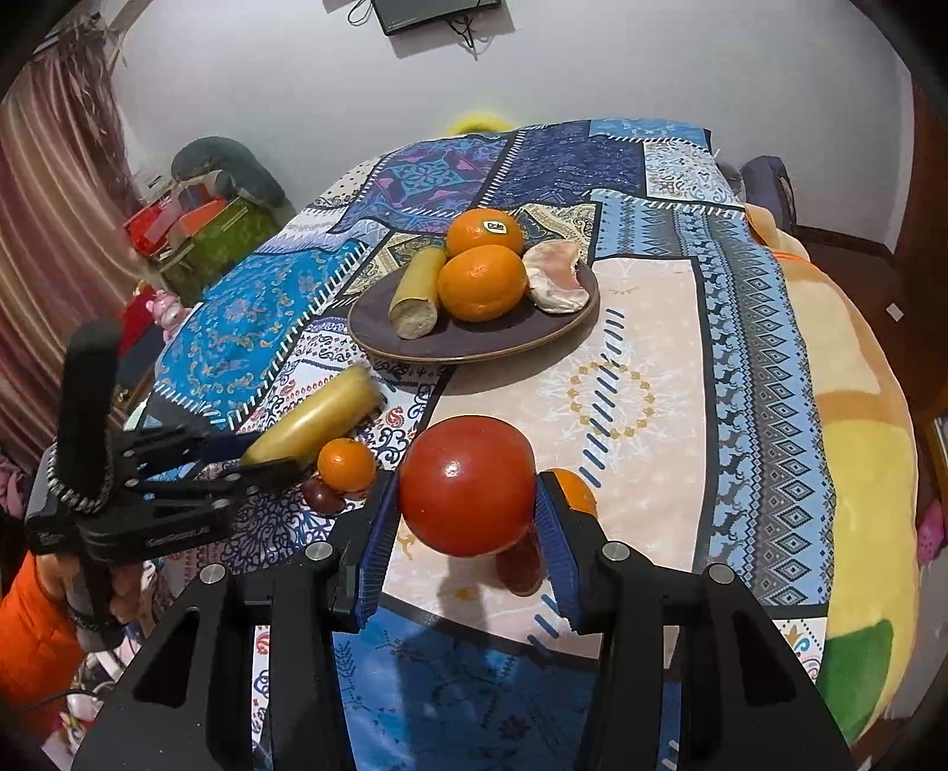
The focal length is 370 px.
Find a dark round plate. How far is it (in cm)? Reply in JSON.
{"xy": [455, 341], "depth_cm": 25.4}
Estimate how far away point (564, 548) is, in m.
0.080
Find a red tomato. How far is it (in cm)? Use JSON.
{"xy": [468, 472], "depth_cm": 10.4}
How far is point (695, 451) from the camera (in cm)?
16.9
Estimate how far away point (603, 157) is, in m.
0.394
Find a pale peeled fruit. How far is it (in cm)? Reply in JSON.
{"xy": [557, 290], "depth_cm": 24.3}
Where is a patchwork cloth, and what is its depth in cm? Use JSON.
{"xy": [682, 408], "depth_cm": 18.8}
